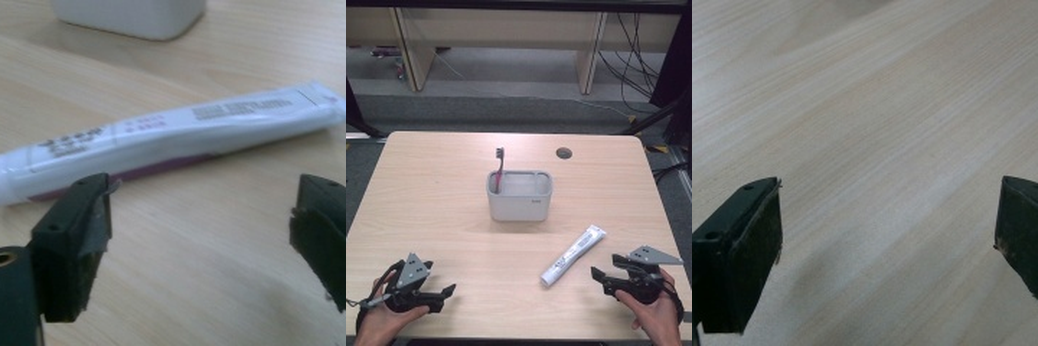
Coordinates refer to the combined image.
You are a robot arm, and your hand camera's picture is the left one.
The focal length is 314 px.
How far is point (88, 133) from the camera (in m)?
0.162
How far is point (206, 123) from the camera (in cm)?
15.6
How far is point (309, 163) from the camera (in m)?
0.166
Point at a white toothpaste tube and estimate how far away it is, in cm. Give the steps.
Position in the image: (157, 141)
Edges: (157, 113), (169, 160)
Apparent span = sqrt((169 - 157)^2 + (160 - 113)^2) = 49 px
Real span ≈ 2.6 cm
Distance from the camera = focal length * real span / apparent span = 314 * 2.6 / 49 = 16.7 cm
